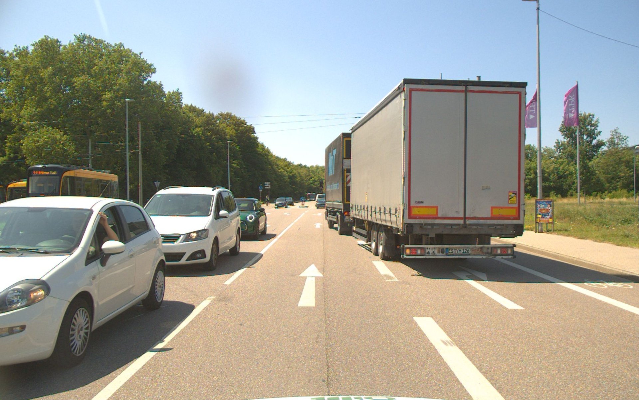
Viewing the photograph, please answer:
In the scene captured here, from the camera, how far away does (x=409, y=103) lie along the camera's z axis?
10223 millimetres

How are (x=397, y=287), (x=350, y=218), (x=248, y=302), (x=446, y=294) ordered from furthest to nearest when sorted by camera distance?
(x=350, y=218)
(x=397, y=287)
(x=446, y=294)
(x=248, y=302)

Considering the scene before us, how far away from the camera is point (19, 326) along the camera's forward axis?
13.8 ft

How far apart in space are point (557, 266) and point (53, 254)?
10.7 m

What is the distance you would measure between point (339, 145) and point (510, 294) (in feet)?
42.1

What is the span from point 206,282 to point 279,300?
206cm

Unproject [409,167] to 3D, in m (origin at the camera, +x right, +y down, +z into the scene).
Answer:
(1.62, -0.54, 10.27)

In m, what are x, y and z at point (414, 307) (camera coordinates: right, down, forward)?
(1.28, 1.50, 7.65)

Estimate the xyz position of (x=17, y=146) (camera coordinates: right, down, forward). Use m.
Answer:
(-42.25, -6.60, 73.84)

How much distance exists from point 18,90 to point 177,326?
8035 cm

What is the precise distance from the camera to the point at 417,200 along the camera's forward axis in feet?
33.7

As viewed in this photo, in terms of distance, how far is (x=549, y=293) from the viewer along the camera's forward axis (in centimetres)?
893

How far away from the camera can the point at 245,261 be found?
42.3 feet

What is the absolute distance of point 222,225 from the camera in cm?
1193

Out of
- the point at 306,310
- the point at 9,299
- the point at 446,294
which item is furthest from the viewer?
the point at 446,294

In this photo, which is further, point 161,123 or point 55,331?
point 161,123

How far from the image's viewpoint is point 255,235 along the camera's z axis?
19.1 metres

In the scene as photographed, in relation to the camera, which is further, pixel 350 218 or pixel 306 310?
pixel 350 218

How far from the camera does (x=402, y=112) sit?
422 inches

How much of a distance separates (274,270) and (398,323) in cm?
509

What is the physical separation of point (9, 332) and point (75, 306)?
621mm

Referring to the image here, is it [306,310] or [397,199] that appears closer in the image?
[306,310]

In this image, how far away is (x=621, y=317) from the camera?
724cm
